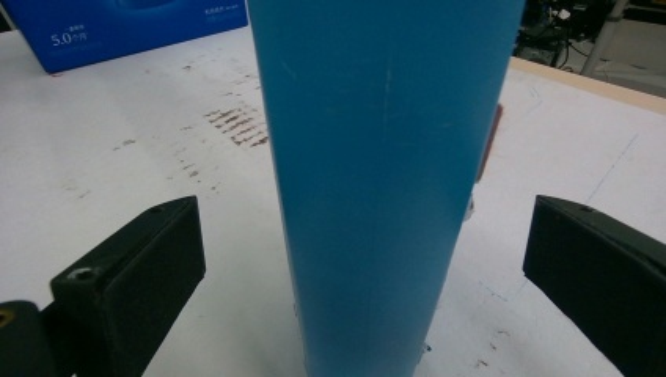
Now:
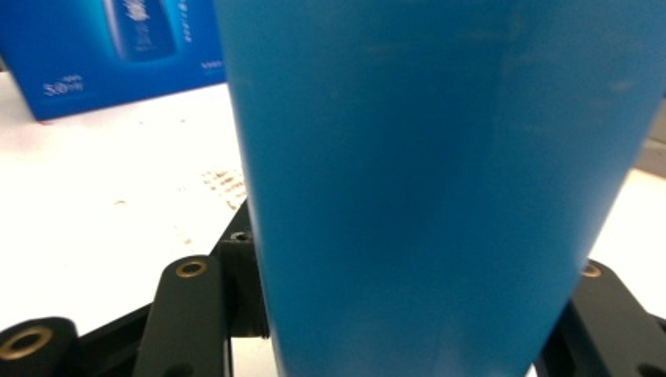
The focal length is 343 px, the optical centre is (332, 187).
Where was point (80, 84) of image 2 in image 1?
[84, 33]
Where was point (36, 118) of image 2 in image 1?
[47, 70]
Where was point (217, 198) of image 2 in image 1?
[221, 135]
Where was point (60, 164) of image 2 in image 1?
[72, 110]
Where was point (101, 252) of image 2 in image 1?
[112, 183]
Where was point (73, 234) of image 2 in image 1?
[86, 170]
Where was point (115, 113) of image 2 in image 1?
[122, 64]
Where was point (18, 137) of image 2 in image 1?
[31, 89]
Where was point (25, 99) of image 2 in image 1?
[35, 51]
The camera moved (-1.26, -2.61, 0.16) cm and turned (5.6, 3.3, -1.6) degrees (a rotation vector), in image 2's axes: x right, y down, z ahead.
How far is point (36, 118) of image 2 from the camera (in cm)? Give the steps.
In image 1: (47, 70)
Lens distortion: small
Without the rotation = (47, 70) rotated by (-5.6, -3.3, 1.6) degrees = (24, 93)
Shift in y = 93 - 118 = -25 px
Pixels from centre = 93 - 187 = -94 px
Depth = (focal length * move down - pixels from centre * move ahead) / shift = (343 * (-2.61) - (-94) * 0.16) / (-25) = (-895.23 - (-15.04)) / (-25) = -880.19 / (-25) = 35.2 cm
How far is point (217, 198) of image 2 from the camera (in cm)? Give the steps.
In image 1: (221, 135)
Lens distortion: small
Without the rotation = (221, 135) rotated by (-5.6, -3.3, 1.6) degrees = (201, 165)
Shift in y = 165 - 198 = -33 px
Pixels from centre = 165 - 187 = -22 px
Depth = (focal length * move down - pixels from centre * move ahead) / shift = (343 * (-2.61) - (-22) * 0.16) / (-33) = (-895.23 - (-3.52)) / (-33) = -891.71 / (-33) = 27.0 cm
